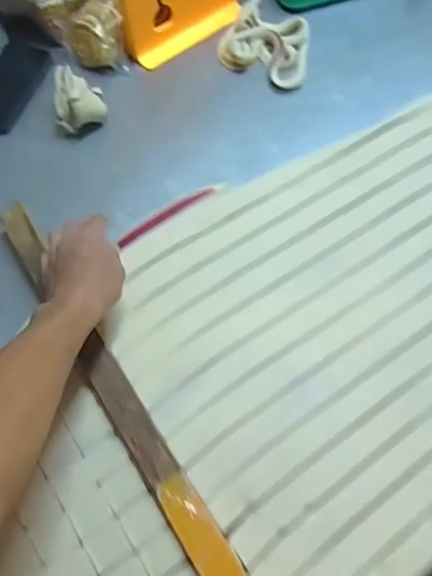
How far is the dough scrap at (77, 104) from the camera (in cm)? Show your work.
Edge pixels: (68, 65), (68, 134)
True size ≈ 10.5 cm
Apparent size = 134 - 65 = 69 px
Focal length ≈ 460 px
Distance from the camera = focal length × true size / apparent size = 460 × 10.5 / 69 = 70.0 cm
